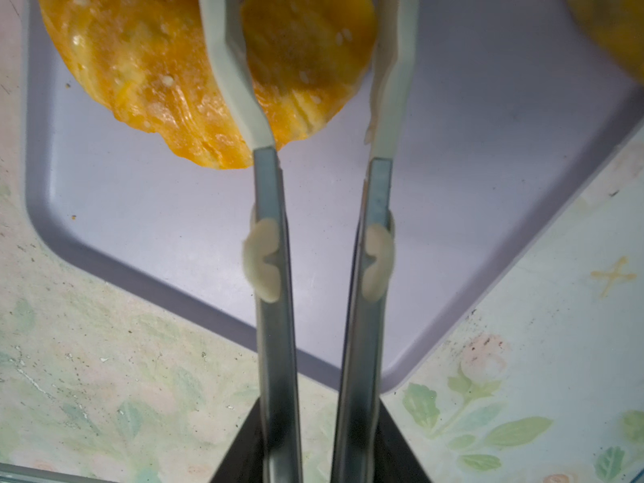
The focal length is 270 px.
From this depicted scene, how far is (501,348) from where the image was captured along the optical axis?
7.76 inches

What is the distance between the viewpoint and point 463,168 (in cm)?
15.1

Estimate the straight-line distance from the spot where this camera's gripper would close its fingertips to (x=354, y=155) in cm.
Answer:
11.6

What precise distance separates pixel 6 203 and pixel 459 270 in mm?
297

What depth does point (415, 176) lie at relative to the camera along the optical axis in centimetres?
15.3

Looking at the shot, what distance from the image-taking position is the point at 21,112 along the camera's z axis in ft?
0.46

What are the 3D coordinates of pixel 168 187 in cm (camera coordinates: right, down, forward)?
(-9.2, -3.0, 16.2)

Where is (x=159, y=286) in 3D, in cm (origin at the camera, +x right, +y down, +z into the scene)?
(-11.5, 3.0, 18.7)

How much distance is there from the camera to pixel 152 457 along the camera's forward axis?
0.27 metres

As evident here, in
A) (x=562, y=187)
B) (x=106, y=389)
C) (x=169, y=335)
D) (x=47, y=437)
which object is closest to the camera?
(x=562, y=187)

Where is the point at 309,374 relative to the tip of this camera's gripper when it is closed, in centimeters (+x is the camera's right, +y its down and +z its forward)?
(-0.5, 4.0, 11.0)

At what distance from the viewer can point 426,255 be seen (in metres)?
0.17

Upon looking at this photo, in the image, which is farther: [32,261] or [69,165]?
[32,261]

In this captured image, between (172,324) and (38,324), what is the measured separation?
4.57 inches

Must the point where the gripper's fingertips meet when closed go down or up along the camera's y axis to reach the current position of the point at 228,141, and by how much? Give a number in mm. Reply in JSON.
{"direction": "up", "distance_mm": 92}

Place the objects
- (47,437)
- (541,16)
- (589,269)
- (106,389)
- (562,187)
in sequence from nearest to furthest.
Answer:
(541,16)
(562,187)
(589,269)
(106,389)
(47,437)

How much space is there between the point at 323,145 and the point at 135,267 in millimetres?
149

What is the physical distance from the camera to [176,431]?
0.25 metres

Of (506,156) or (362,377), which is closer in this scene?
(362,377)

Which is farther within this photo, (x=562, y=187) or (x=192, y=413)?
(x=192, y=413)

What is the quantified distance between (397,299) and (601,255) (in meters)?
0.12

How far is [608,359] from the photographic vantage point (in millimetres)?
196

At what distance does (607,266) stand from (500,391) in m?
0.11

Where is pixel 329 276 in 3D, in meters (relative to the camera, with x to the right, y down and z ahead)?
(0.005, 0.022, 0.179)

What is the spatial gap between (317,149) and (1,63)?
175mm

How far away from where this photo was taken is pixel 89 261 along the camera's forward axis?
17.9 centimetres

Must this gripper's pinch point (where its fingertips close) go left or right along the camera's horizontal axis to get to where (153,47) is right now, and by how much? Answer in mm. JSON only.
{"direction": "left", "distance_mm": 58}
